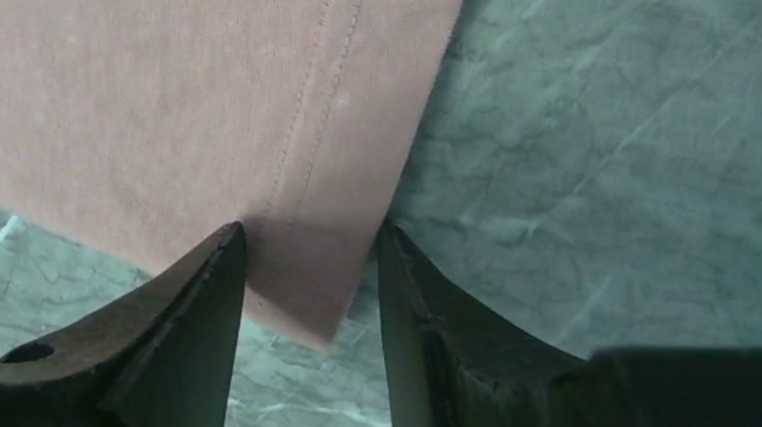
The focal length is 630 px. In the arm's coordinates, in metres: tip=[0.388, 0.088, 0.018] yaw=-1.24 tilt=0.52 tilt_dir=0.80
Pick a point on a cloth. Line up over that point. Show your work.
Cloth: at (143, 13)
Going straight down, the gripper lands at: (308, 238)
Error right in the picture ≈ -0.035 m
Error up in the picture ≈ 0.052 m
Picture right, in the arm's axes = (cos(yaw), sin(yaw)) = (cos(-1.24), sin(-1.24)) = (0.325, -0.946)
Picture up, in the arm's axes = (-sin(yaw), cos(yaw)) = (0.946, 0.325)
Move = error right × picture right + error up × picture up = -0.035 × (0.325, -0.946) + 0.052 × (0.946, 0.325) = (0.038, 0.050) m
New position = tip + move = (0.388, 0.088) + (0.038, 0.050) = (0.426, 0.138) m
Distance to move = √(0.038² + 0.050²) = 0.063 m
Lined up before the move (within 0.02 m)? 0.063 ≥ 0.02, so no
